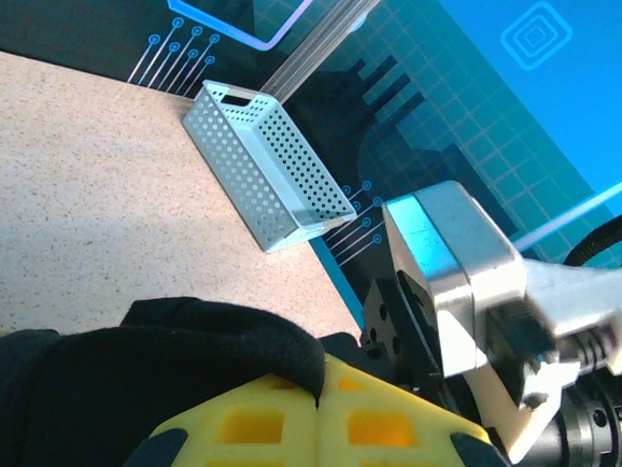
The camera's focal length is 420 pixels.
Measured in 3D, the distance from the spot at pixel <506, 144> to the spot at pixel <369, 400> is 65.6 centimeters.
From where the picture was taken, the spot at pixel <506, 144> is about 63.7 centimeters away.
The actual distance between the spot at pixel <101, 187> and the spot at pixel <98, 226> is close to 5.9 centimeters.
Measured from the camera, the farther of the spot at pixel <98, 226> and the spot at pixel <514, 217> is the spot at pixel <514, 217>.
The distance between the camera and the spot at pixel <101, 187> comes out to 50.0 centimeters.
